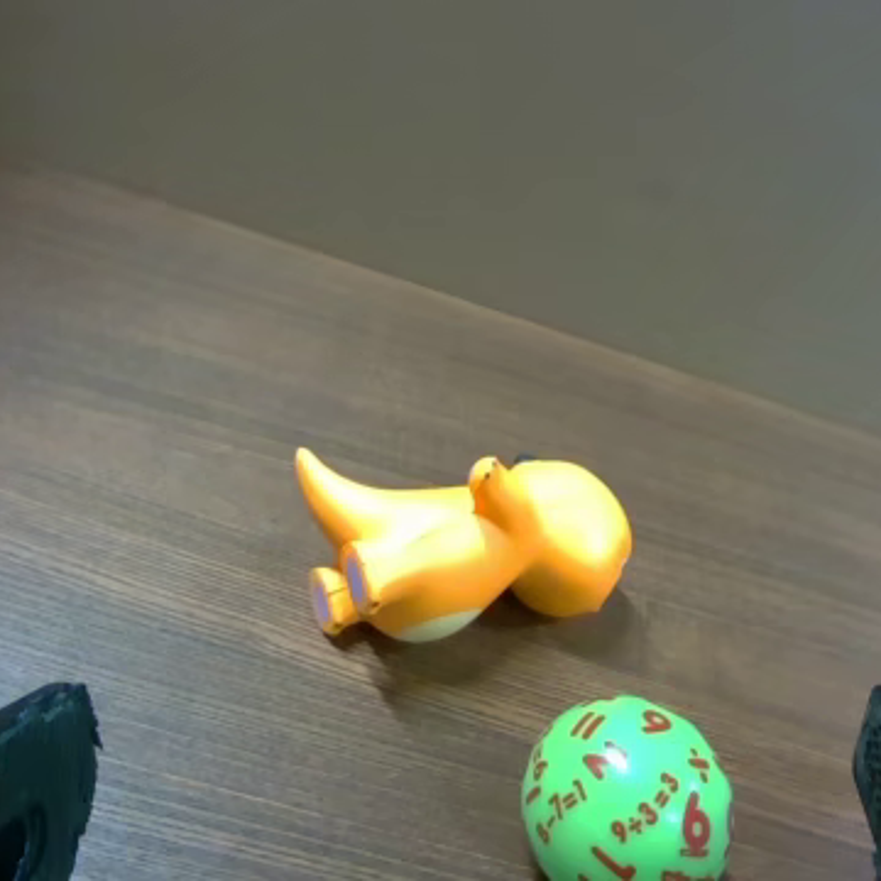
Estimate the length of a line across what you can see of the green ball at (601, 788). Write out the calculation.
Physical span ~ 6.3 cm
Endpoints: (522, 788), (730, 788)
Span in pixels = 730 - 522 = 208 px
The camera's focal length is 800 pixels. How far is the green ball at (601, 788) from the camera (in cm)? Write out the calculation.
Distance = focal length * physical span / span in pixels = 800 * 6.3 / 208 = 24.2 cm
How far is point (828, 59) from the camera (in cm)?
50.6
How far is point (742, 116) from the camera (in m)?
0.533
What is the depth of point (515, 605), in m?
0.363
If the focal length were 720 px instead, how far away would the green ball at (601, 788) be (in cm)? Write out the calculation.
Distance = focal length * physical span / span in pixels = 720 * 6.3 / 208 = 21.8 cm
